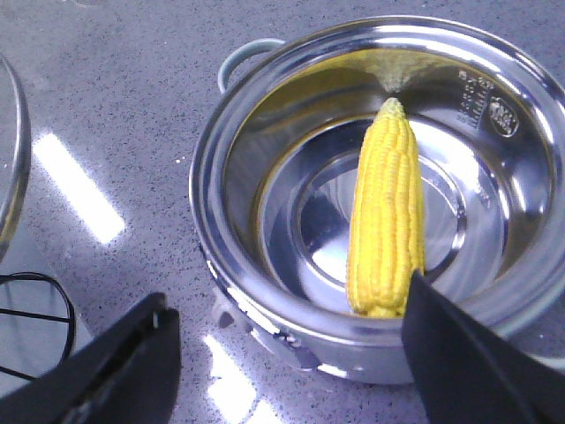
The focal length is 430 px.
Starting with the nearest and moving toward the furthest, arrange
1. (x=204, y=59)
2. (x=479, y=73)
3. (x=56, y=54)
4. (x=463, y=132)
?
1. (x=479, y=73)
2. (x=463, y=132)
3. (x=204, y=59)
4. (x=56, y=54)

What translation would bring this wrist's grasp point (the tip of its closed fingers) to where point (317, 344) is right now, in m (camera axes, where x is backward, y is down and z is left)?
(-0.118, 0.045, -0.017)

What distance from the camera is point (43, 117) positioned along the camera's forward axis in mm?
546

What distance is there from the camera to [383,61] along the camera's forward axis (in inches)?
12.85

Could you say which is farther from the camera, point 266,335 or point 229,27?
point 229,27

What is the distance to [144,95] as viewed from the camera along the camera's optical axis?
529mm

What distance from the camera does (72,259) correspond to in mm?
438

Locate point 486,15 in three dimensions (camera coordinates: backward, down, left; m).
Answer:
(-0.482, -0.204, -0.227)

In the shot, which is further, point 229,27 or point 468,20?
point 229,27

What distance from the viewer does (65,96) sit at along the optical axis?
0.556m

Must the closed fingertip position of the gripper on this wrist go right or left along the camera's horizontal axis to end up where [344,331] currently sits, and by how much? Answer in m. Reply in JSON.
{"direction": "right", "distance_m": 0.030}

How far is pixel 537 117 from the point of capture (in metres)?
0.265

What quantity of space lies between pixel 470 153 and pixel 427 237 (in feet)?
0.237

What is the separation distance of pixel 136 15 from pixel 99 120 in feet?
0.598

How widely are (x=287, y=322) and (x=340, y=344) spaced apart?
2.9cm

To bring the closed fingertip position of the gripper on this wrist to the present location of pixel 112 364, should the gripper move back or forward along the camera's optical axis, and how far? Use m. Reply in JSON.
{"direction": "back", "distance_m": 0.037}

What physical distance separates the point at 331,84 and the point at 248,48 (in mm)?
73

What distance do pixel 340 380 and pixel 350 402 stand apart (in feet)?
0.054

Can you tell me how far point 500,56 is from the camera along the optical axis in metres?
0.284

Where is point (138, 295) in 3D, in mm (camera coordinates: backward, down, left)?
(-404, 87, 131)

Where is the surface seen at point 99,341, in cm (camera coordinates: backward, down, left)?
(-8.8, 2.8, 3.6)

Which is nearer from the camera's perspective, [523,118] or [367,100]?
[523,118]

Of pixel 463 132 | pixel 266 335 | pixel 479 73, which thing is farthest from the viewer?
pixel 463 132

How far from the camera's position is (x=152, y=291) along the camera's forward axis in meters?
0.403

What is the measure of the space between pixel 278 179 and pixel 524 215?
0.179 metres

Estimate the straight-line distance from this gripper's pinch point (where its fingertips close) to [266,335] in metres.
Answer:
0.151

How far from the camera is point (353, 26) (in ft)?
1.042
